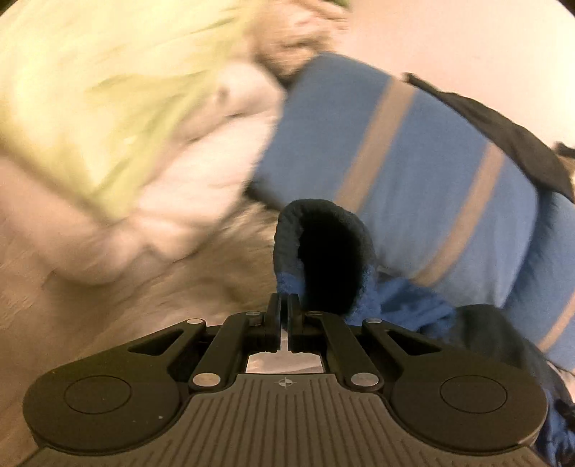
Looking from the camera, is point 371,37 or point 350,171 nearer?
point 350,171

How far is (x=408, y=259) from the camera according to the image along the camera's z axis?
41.9cm

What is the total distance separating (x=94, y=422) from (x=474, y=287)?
20.50 inches

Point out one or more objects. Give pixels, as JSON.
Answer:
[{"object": "dark navy cuff", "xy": [323, 248]}]

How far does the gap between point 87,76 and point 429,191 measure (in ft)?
1.456

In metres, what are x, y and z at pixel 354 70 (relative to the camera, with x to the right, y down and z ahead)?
(0.117, -0.294, 0.378)

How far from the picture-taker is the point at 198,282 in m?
0.328

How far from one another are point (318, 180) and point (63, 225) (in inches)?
13.92

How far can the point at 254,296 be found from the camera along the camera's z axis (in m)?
0.339

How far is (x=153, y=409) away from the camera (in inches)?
1.85

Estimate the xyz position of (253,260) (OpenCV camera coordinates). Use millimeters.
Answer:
(-46, 27, 377)

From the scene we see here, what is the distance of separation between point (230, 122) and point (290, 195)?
0.154m

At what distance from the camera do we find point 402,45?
21.68 inches

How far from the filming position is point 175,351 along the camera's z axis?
0.069m

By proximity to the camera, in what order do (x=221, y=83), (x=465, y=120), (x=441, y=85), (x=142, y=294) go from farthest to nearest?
(x=441, y=85), (x=465, y=120), (x=142, y=294), (x=221, y=83)

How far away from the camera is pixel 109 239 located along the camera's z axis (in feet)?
0.806

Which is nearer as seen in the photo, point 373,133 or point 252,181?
point 373,133

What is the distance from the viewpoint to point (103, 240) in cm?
23.3
